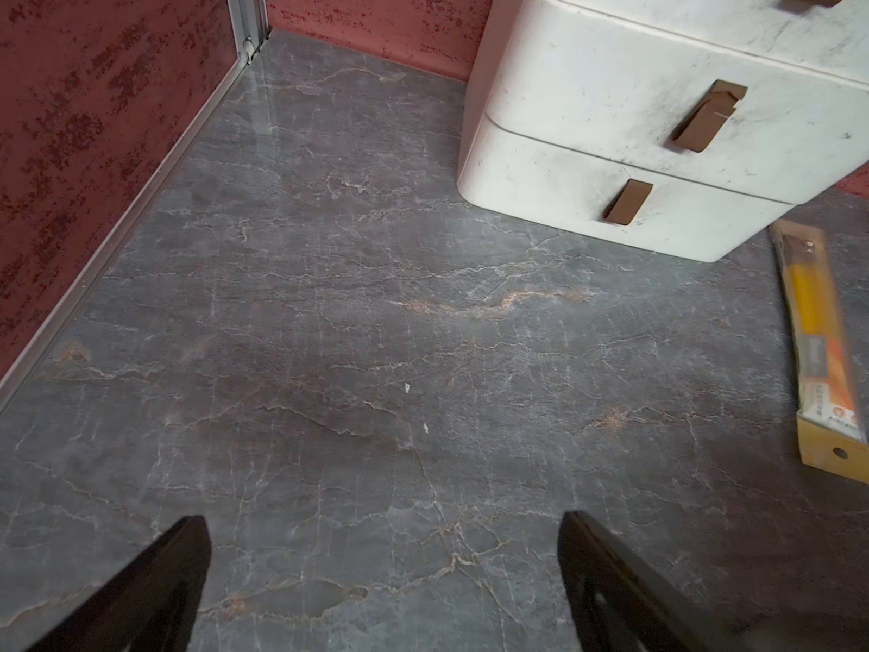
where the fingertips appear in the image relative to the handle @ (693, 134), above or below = below
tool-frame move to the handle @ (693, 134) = 20.8 cm right, then 8.3 cm up, then 21.0 cm forward
